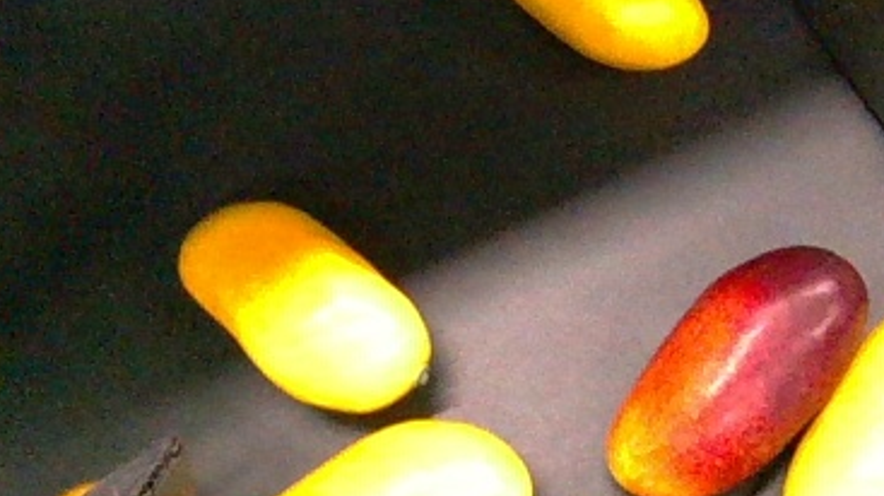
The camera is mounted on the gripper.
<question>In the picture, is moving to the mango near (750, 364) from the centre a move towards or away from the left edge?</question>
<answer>Away from.</answer>
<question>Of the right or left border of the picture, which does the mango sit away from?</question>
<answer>Left.</answer>
